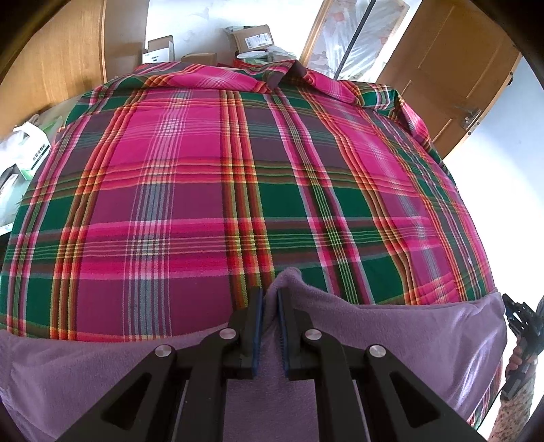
the purple cloth at (391, 326) range from camera (mm): 132
3D distance between point (113, 291) and the plaid shirt at (218, 190) (mm): 113
sensor-to-plaid shirt at (218, 190) distance (mm): 166
point (327, 252) or point (113, 291) in front: point (113, 291)
